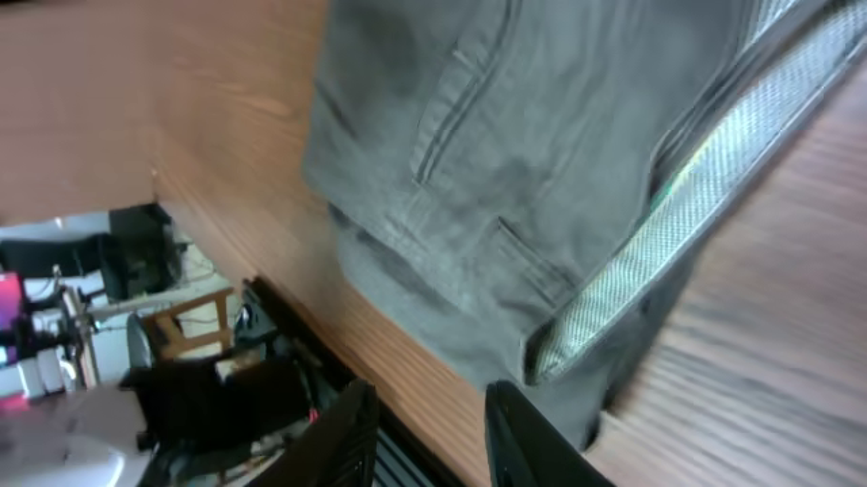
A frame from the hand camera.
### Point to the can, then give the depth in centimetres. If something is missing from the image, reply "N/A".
N/A

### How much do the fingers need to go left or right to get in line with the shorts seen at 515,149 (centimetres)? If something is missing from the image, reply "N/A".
5 right

